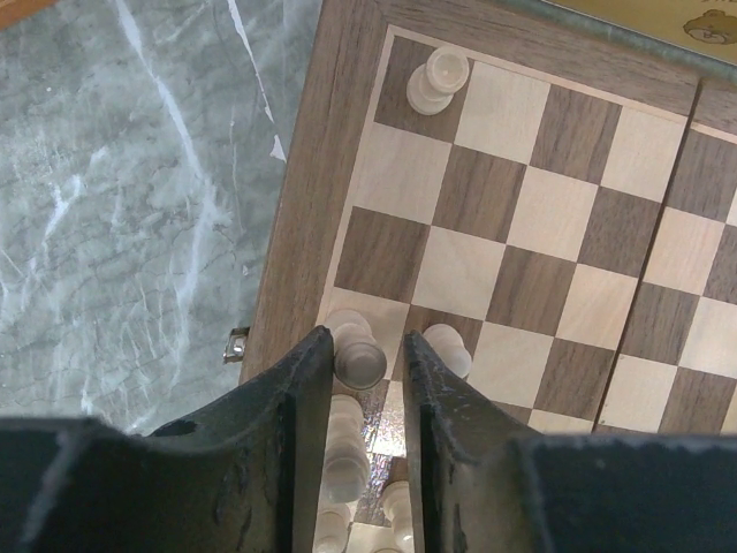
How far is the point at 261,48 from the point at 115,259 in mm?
102

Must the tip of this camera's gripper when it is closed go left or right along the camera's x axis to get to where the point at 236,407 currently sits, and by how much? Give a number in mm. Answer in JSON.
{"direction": "left", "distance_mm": 23}

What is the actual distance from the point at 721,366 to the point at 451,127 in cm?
15.3

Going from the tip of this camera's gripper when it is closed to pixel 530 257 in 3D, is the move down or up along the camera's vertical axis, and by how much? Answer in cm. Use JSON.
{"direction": "up", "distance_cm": 2.6}

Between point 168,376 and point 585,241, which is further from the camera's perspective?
point 168,376

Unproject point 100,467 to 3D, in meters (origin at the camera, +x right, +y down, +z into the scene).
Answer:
(-0.020, 0.014, 0.037)

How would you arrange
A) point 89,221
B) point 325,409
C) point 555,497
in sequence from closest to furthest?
point 555,497, point 325,409, point 89,221

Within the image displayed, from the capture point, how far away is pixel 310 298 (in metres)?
0.186

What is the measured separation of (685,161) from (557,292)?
0.072m

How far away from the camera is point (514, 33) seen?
0.177 meters

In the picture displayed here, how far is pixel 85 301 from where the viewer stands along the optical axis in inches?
8.02

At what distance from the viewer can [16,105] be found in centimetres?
19.1

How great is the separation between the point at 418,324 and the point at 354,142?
0.072 metres

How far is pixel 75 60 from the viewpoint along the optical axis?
191mm

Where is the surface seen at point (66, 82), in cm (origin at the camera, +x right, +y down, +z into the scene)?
(-11.4, -7.4, 19.2)

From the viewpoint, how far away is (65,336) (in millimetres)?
205

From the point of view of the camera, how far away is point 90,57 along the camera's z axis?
0.627 feet

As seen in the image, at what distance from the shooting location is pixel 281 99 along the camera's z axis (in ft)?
0.652

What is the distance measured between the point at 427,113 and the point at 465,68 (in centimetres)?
3.0

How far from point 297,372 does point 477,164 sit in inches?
4.45

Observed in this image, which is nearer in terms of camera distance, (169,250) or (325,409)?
(325,409)

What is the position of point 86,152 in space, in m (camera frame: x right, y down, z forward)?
(-0.109, -0.048, 0.196)

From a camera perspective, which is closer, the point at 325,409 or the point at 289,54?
the point at 325,409

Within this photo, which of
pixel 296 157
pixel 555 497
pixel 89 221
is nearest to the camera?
pixel 555 497

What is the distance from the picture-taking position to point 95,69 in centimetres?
19.2

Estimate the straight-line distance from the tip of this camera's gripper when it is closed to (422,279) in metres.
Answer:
0.047

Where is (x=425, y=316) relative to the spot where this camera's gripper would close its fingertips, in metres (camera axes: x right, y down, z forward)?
(0.022, -0.003, 0.041)
